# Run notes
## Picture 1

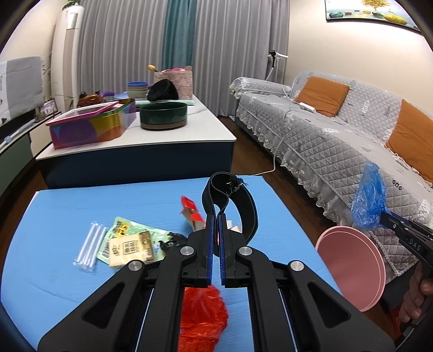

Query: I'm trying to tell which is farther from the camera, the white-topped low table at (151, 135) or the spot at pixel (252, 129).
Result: My answer is the spot at pixel (252, 129).
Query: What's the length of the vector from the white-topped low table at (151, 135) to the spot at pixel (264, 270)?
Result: Around 15.7 in.
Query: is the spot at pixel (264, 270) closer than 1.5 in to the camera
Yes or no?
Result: no
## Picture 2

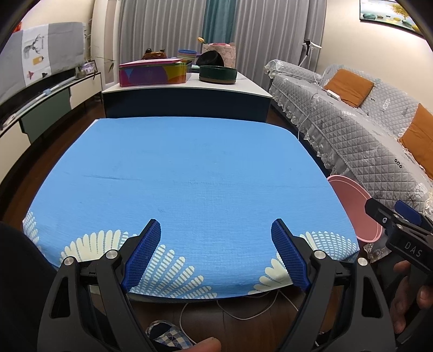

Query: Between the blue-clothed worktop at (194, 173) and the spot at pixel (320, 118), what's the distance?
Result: Around 38.2 in, point to point.
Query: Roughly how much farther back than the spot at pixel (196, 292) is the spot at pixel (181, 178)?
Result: Just about 5.0 in.
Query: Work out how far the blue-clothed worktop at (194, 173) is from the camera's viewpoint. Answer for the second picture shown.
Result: That's 12.4 in.
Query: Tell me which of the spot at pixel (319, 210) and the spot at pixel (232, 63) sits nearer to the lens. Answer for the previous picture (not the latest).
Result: The spot at pixel (319, 210).
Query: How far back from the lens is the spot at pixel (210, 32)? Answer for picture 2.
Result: Somewhere near 60.4 in.
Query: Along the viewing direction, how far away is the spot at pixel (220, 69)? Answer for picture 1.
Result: Estimated at 72.5 in.
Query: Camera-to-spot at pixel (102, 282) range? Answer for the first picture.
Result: Depth: 6.7 in.
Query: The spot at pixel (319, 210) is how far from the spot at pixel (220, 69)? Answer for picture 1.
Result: Around 77.0 in.
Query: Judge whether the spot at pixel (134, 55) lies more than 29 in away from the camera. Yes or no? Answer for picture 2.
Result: yes
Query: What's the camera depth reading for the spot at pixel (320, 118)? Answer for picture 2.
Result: I'd estimate 34.4 in.
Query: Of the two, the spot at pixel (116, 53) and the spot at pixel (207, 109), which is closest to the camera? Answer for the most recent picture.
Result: The spot at pixel (207, 109) sits closer.
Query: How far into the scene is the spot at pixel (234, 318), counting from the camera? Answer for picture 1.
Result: The camera is 6.3 in from the spot at pixel (234, 318).
